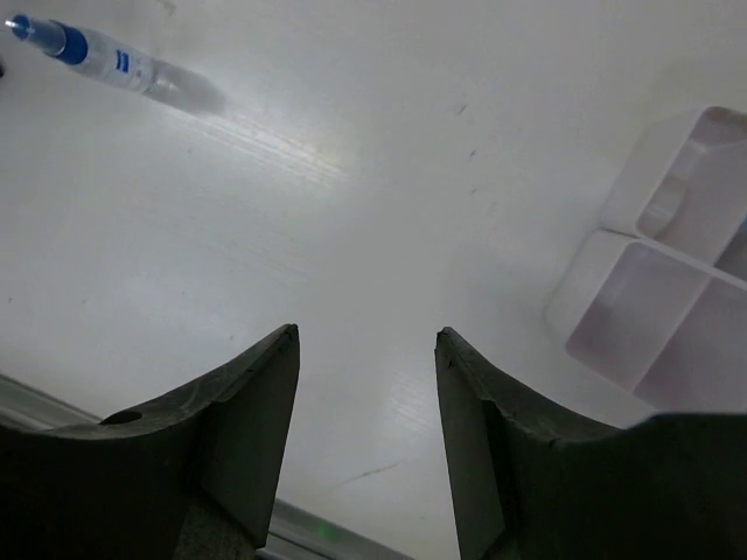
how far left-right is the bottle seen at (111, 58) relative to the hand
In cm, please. 18.5 to the left
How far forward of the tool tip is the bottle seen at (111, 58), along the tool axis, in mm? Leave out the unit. 236
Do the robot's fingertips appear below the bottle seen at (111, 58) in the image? yes
